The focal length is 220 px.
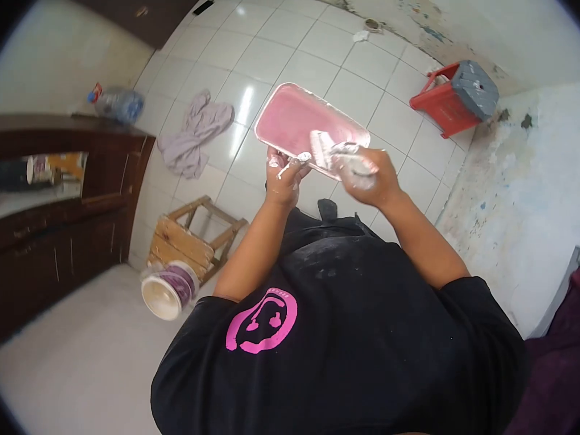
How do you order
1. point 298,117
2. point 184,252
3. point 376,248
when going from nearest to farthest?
point 376,248 < point 298,117 < point 184,252

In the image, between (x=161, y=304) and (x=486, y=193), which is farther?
(x=486, y=193)

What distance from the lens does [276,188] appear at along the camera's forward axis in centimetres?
36.2

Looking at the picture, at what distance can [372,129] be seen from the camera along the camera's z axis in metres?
1.191

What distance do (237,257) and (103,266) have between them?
1.502 metres

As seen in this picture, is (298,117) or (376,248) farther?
(298,117)

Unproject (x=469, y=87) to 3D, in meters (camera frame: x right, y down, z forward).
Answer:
(0.838, -0.626, 0.654)

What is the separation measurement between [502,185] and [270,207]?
1.231 meters

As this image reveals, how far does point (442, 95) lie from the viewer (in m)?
0.861

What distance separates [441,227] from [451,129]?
623 mm

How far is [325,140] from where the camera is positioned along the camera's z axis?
353 millimetres

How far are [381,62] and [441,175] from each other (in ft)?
2.719

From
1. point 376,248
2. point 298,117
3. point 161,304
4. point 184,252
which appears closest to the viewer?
point 376,248

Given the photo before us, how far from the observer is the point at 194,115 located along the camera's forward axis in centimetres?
121.7

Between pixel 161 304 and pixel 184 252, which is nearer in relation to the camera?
pixel 161 304

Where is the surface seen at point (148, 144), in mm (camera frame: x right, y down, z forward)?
(-959, -499, 1230)

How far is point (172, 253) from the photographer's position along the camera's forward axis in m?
0.855

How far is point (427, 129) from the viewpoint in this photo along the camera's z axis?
113.7cm

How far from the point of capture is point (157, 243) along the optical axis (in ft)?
2.814

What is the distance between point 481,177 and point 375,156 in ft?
3.972

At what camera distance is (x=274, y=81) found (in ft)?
3.825

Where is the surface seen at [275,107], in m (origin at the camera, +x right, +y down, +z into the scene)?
(-0.027, -0.204, 0.378)

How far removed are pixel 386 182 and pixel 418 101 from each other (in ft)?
3.798
